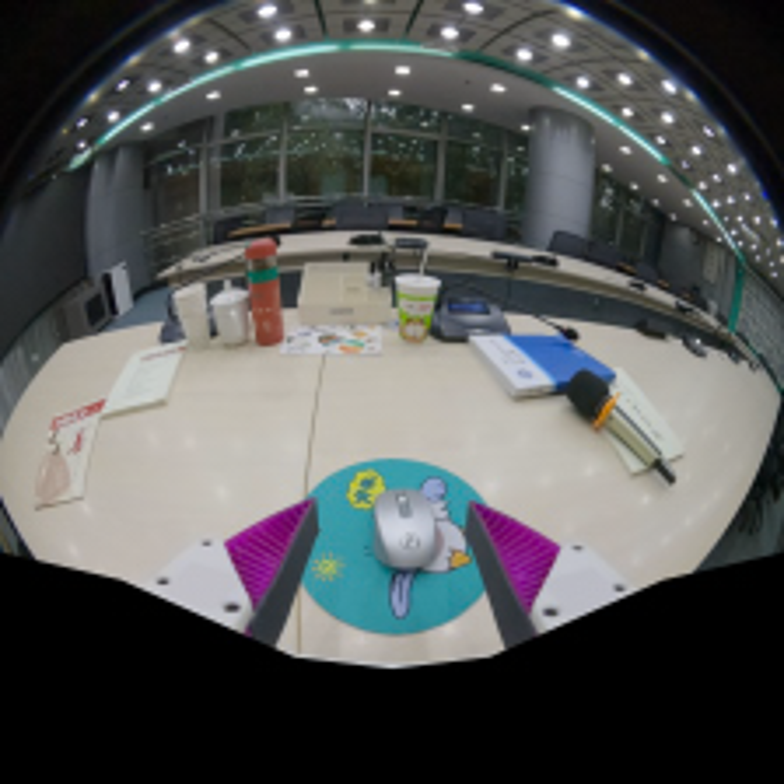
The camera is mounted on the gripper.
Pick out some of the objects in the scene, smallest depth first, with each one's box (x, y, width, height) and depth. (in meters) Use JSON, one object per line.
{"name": "round teal mouse pad", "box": [304, 458, 179, 176], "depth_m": 0.256}
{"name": "silver computer mouse", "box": [374, 490, 64, 80], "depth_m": 0.274}
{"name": "black microphone", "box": [567, 371, 109, 112], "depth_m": 0.435}
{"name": "white notebook", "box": [102, 343, 84, 73], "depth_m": 0.488}
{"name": "red bottle", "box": [245, 238, 39, 108], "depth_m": 0.519}
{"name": "white mug", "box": [210, 280, 38, 66], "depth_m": 0.548}
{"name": "blue book", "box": [469, 336, 147, 60], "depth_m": 0.552}
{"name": "green and white cup", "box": [396, 273, 45, 70], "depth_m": 0.578}
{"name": "sticker sheet", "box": [280, 326, 102, 31], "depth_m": 0.641}

